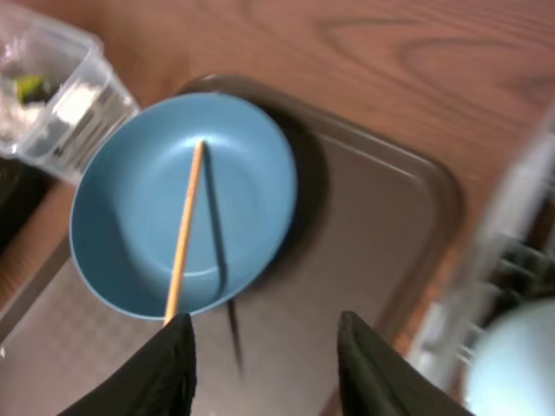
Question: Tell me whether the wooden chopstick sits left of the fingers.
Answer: Yes

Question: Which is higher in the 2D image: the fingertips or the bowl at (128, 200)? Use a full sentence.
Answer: The bowl at (128, 200) is higher in the 2D image.

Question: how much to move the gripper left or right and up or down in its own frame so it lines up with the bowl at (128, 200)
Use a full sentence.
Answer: The sideways and vertical offset from the gripper's axis to the bowl at (128, 200) is 12.8 cm to the left and 7.6 cm down.

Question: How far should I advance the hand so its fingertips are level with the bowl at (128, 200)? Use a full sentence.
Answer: Only counting the approach direction, the bowl at (128, 200) is forward of the fingertip plane by 26.3 cm.

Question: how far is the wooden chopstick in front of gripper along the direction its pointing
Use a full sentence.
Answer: Moving straight along its axis, the tool tip reaches the level of the wooden chopstick after 21.1 cm.

